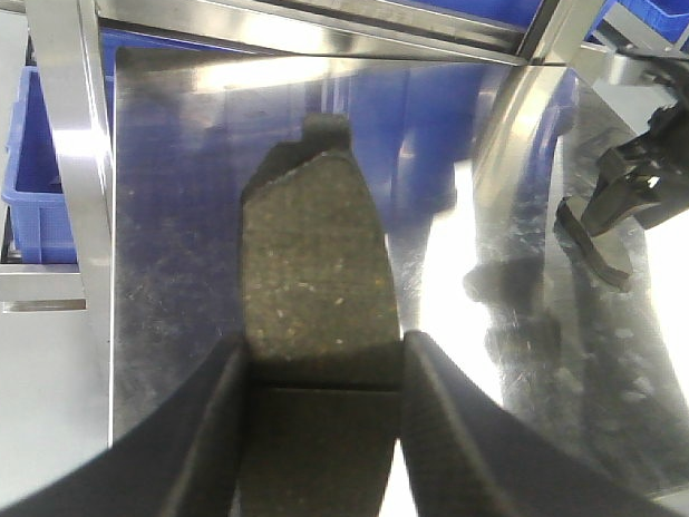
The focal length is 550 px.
closer: the spot at pixel <317, 125> or the steel post seen at <67, 133>: The spot at pixel <317, 125>.
the spot at pixel <317, 125> to the steel post seen at <67, 133> dist: 0.606 m.
the spot at pixel <407, 47> distance to camera: 0.694 m.
closest to lens, the spot at pixel <477, 187> or the spot at pixel <1, 408>: The spot at pixel <477, 187>.
farther one between the spot at pixel <570, 110> and the spot at pixel <489, 310>: The spot at pixel <570, 110>.
